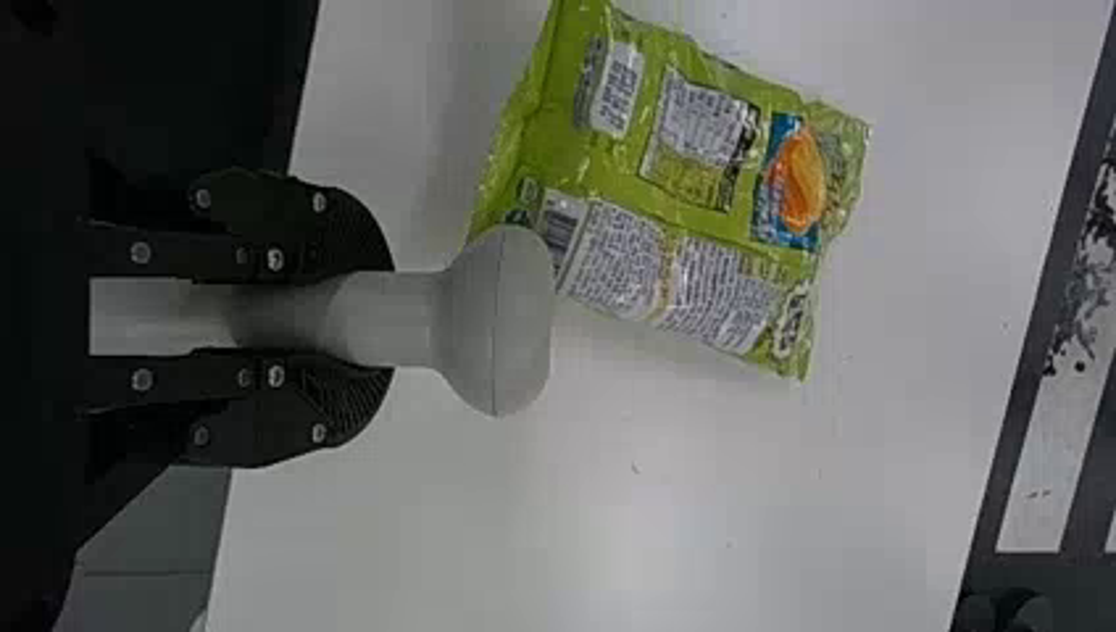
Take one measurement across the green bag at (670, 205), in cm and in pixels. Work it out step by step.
Real size ≈ 14.4 cm
Endpoints: (621, 317), (733, 67)
Size in pixels = √((733 − 621)² + (317 − 67)²) = 274 px
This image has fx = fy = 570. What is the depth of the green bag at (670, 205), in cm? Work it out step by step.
Distance = focal length × real size / size in pixels = 570 × 14.4 / 274 = 30.0 cm
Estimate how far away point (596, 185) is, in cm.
26.8
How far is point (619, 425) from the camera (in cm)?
34.8
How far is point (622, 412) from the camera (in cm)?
34.8
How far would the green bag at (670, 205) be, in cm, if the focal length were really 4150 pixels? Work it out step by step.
Distance = focal length × real size / size in pixels = 4150 × 14.4 / 274 = 218.1 cm
